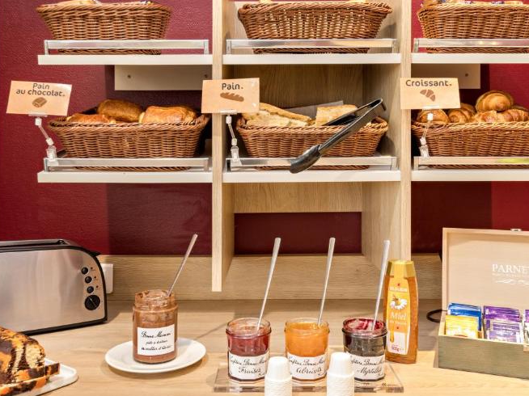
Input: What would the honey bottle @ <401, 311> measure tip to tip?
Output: about 0.6 ft
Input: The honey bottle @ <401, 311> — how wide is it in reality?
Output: about 0.2 ft
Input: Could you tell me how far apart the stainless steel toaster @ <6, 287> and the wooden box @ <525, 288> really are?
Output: about 3.5 ft
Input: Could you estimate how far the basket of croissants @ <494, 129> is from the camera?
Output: about 5.0 ft
